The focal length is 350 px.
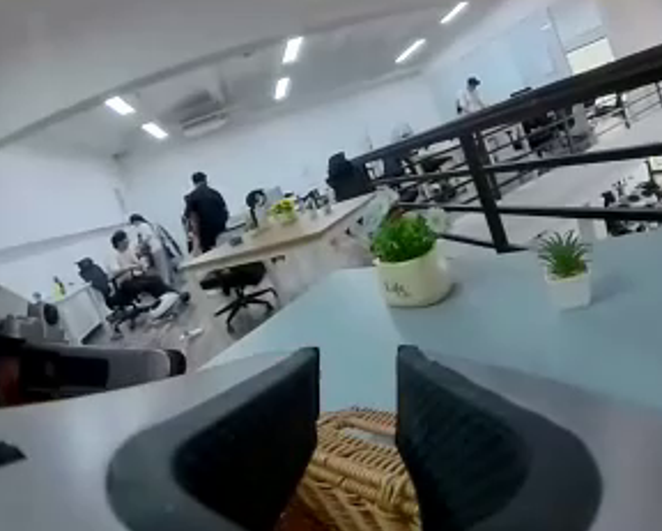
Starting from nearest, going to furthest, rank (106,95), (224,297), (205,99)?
(106,95), (224,297), (205,99)

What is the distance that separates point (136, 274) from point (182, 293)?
0.647 m

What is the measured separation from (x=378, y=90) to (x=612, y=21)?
348.0 cm

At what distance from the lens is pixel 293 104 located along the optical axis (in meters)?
4.617

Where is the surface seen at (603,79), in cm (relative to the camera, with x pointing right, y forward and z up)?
(65.7, 60.4, 41.5)

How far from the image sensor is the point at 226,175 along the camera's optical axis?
15.395ft

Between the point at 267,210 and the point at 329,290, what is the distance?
1722 mm

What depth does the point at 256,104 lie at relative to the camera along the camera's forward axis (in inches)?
177.64

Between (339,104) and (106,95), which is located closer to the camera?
(106,95)

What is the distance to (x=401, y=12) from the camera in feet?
8.107

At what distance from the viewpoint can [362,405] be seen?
0.399m

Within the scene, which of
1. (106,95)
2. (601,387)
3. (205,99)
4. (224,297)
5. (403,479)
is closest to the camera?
(403,479)

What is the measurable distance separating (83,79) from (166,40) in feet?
2.202

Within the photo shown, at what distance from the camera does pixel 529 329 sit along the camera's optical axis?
377mm

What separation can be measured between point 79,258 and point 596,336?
5419 mm

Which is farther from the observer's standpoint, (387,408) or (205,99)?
(205,99)

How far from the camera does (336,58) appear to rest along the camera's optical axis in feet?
14.583

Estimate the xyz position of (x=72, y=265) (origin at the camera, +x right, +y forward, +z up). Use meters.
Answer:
(-3.353, 4.092, -0.144)

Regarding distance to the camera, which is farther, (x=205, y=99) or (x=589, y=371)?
(x=205, y=99)

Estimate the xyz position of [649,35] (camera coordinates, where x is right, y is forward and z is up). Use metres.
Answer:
(4.382, 2.913, 2.895)

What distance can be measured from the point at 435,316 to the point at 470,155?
1.027 metres

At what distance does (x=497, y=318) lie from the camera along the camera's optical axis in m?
0.427

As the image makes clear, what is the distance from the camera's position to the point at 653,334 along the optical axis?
26.4 centimetres
